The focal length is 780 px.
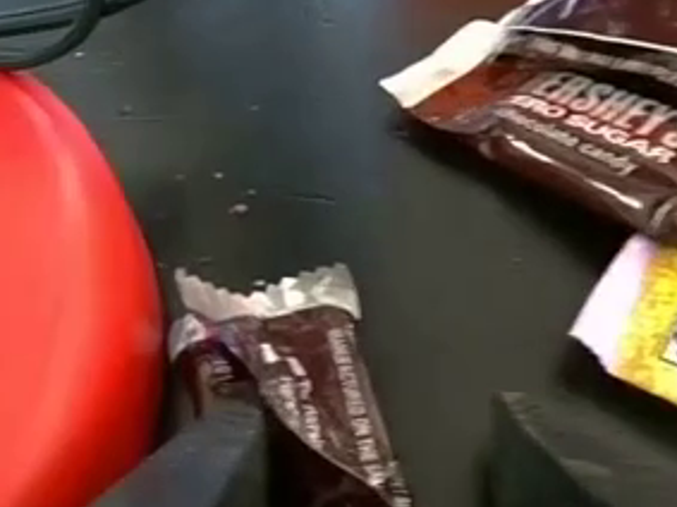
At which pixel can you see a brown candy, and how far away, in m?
(314,419), 0.103 m

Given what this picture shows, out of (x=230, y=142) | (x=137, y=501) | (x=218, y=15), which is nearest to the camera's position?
(x=137, y=501)

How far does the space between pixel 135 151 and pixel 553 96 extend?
0.079 m

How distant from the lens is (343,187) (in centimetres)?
14.3

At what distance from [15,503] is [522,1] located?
0.142 m

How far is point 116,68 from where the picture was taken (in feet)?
0.537

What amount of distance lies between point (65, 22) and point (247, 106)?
1.51 inches

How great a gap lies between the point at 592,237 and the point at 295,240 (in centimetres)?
5.1

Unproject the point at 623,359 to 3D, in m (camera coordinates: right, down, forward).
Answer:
(0.042, 0.016, 0.116)

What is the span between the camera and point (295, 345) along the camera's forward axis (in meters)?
0.113

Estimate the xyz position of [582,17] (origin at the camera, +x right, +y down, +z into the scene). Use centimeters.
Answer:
(4.4, -4.2, 14.6)

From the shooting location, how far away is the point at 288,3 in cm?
17.4

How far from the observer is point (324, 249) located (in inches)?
5.34

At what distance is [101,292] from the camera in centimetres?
10.5

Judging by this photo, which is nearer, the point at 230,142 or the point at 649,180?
the point at 649,180

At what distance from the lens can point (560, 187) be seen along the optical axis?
5.35 inches

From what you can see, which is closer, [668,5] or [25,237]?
[25,237]

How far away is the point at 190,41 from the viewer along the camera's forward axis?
168mm
